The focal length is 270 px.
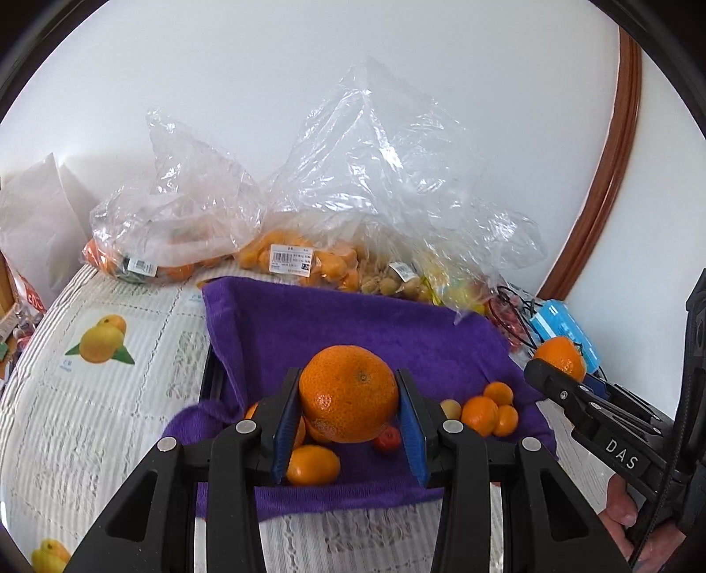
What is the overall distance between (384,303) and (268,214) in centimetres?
16.4

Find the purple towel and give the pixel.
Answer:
(309,318)

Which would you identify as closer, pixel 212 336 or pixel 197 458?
pixel 197 458

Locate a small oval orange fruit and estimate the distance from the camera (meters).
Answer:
(313,470), 0.145 meters

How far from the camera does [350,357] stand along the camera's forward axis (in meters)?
0.103

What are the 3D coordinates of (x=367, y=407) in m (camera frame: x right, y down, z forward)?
(0.007, 0.036, 0.092)

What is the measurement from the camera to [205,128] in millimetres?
300

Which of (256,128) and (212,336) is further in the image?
(256,128)

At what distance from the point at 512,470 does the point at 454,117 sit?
0.473 meters

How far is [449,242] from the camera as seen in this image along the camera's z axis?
0.284m

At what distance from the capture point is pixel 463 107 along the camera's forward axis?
1.078ft

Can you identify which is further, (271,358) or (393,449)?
(271,358)

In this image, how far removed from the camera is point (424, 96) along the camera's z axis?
24.5 centimetres

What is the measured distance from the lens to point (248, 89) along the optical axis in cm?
27.6

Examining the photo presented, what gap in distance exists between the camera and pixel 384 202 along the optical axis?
18.1cm

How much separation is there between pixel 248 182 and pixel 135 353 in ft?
0.619

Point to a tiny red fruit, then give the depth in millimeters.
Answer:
[388, 439], 190 millimeters

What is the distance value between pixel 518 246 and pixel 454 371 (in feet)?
0.541

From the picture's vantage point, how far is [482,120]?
0.343m

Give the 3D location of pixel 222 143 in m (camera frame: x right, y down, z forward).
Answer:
(-0.189, -0.243, 0.322)
